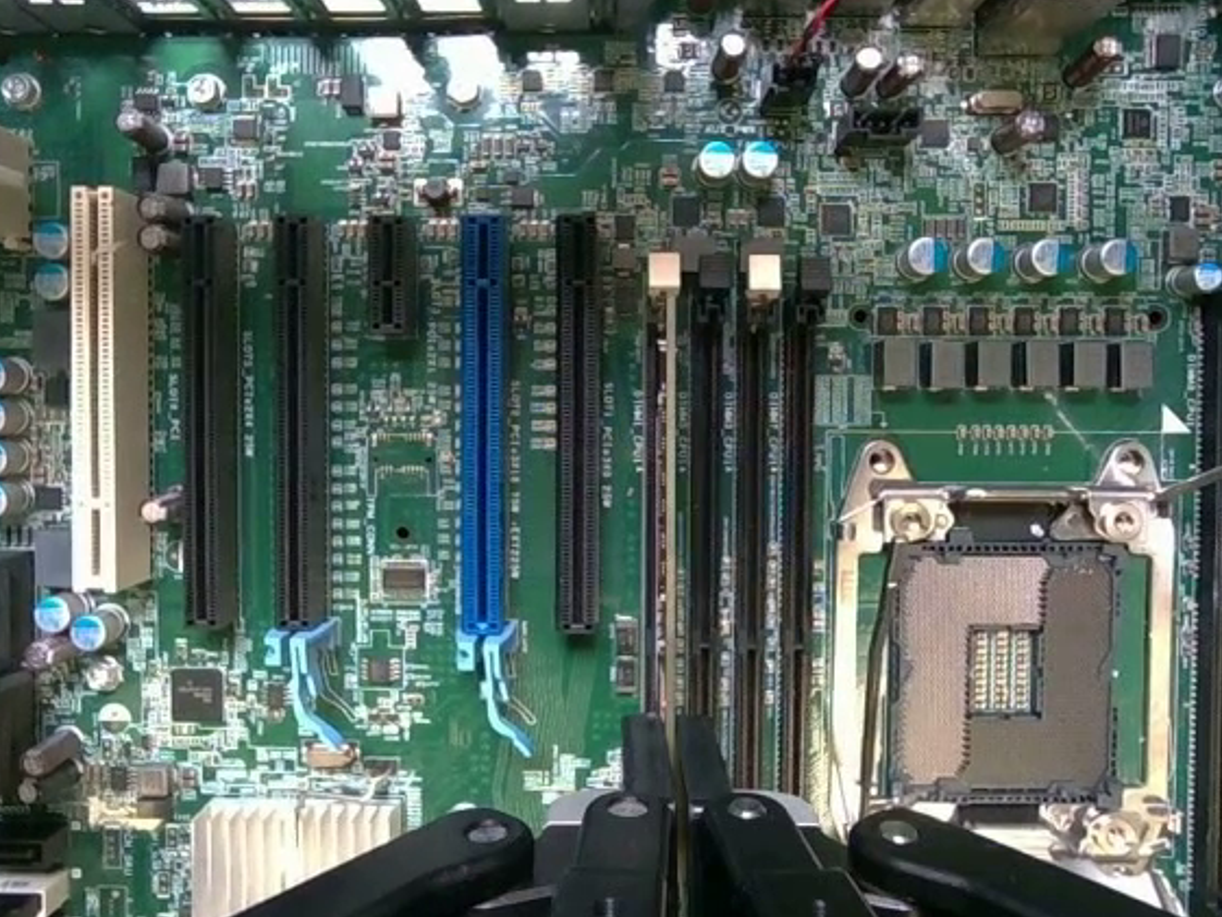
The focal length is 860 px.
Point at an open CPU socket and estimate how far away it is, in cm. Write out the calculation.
Position in the image: (1007, 652)
Edges: (828, 655), (1175, 660)
Apparent span = √((1175 − 828)² + (660 − 655)²) = 347 px
Real span ≈ 7.9 cm
Distance = focal length × real span / apparent span = 860 × 7.9 / 347 = 19.6 cm
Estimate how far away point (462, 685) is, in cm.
19.4
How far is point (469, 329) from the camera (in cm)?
18.5
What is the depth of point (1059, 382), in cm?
18.6
